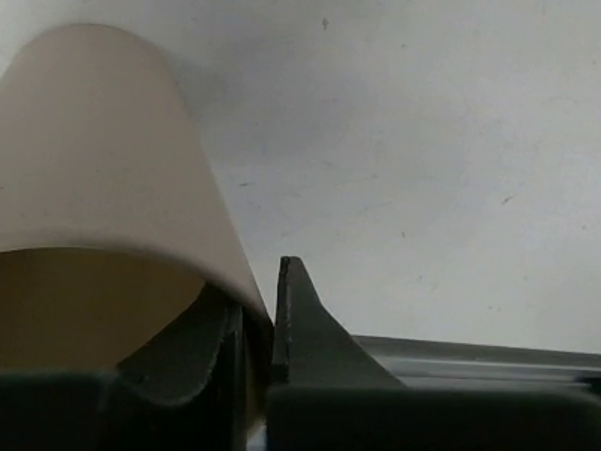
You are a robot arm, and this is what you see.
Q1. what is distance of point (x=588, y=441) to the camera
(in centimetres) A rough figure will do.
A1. Measured from the camera, point (x=588, y=441) is 3 centimetres away.

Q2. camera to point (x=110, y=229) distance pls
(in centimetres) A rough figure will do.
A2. The z-distance from the camera to point (x=110, y=229) is 10 centimetres.

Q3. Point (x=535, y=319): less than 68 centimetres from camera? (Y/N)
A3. Y.

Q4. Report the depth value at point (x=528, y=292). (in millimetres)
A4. From the viewpoint of this photo, point (x=528, y=292) is 372 millimetres away.

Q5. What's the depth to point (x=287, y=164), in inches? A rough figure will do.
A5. The camera sees point (x=287, y=164) at a depth of 10 inches.

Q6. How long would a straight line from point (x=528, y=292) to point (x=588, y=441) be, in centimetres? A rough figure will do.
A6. The Euclidean distance from point (x=528, y=292) to point (x=588, y=441) measures 36 centimetres.

